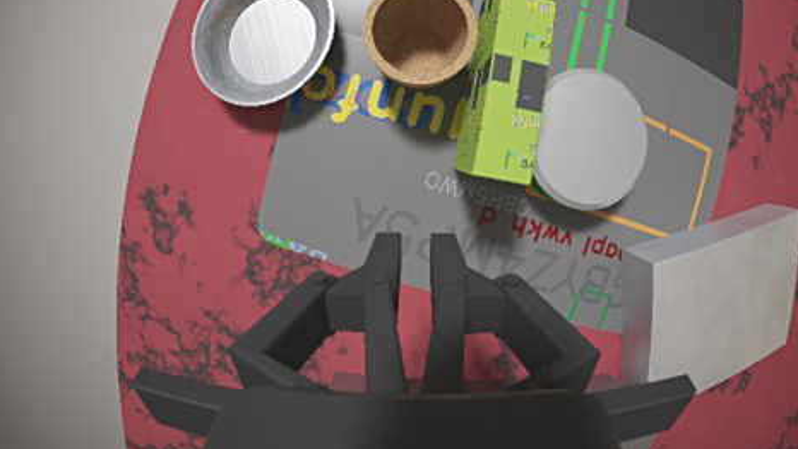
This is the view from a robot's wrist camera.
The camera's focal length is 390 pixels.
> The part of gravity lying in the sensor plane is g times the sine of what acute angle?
About 11 degrees.
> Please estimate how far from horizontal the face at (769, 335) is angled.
About 0 degrees.
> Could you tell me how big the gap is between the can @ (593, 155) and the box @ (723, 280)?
About 1.8 inches.
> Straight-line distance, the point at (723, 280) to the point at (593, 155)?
About 5.6 inches.
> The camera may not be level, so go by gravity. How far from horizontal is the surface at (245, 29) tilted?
About 0 degrees.
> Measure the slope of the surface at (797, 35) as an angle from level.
About 0 degrees.
